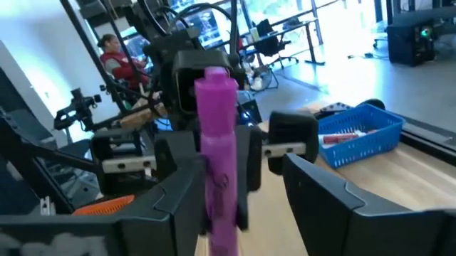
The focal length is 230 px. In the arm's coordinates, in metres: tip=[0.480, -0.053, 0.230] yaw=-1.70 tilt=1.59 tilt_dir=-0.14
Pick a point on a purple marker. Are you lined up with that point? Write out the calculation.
Purple marker: pixel (216, 87)
Where the gripper would land if lowered straight down: (248, 165)
Gap right in the picture ≈ -0.001 m
Gap up in the picture ≈ -0.002 m
Picture right, in the arm's axes = (cos(yaw), sin(yaw)) = (cos(-1.70), sin(-1.70)) = (-0.129, -0.992)
Picture up, in the arm's axes = (-sin(yaw), cos(yaw)) = (0.992, -0.129)
Move = gap right * picture right + gap up * picture up = -0.001 * (-0.129, -0.992) + (-0.002) * (0.992, -0.129) = (-0.002, 0.001) m
Target = tip + move = (0.480, -0.053) + (-0.002, 0.001) = (0.478, -0.052) m
Distance to move = sqrt((-0.002)^2 + 0.001^2) = 0.002 m
Lined up (within 0.02 m)? 0.002 < 0.02, so yes
